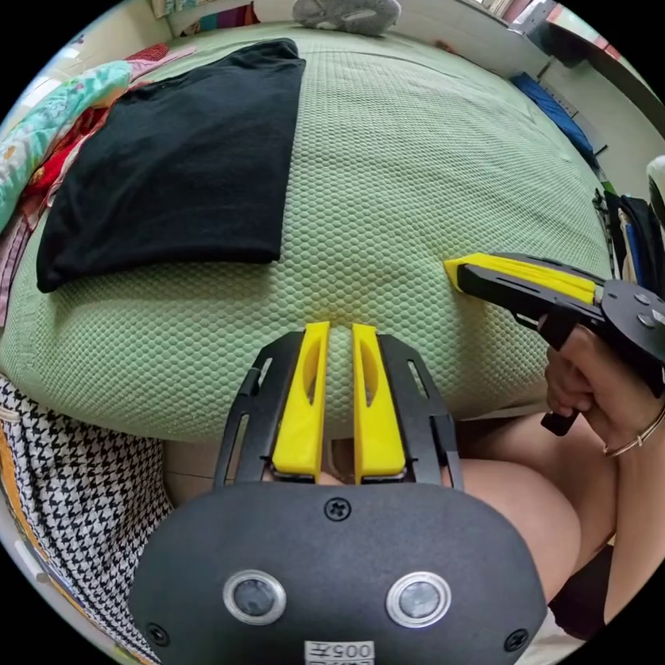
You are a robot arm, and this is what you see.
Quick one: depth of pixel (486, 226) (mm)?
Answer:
Approximately 192 millimeters
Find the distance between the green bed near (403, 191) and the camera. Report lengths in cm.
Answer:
Approximately 18.7 centimeters
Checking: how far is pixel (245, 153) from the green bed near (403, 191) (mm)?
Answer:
Approximately 149 millimeters
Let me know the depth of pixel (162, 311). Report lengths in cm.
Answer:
Approximately 15.1 centimeters
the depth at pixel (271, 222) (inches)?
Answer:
Approximately 6.1 inches
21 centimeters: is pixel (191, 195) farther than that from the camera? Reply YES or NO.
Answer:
NO
